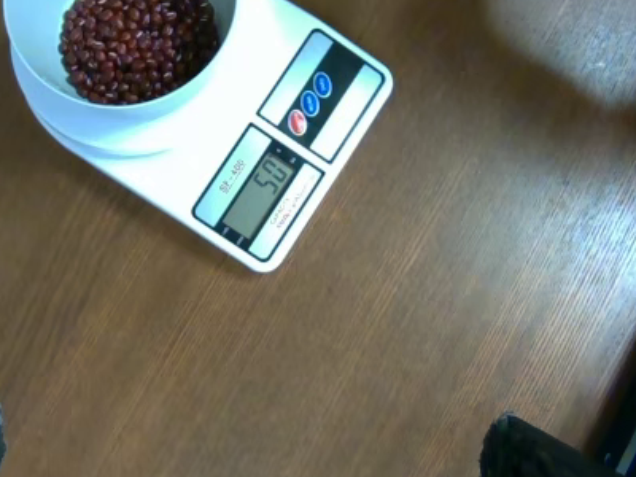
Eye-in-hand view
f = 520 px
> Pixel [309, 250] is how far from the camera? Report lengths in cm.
33.1 cm
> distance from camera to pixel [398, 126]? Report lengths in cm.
34.9 cm
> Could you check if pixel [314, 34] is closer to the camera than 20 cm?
No
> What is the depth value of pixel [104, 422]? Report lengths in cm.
30.0 cm
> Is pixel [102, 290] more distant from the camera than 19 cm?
Yes
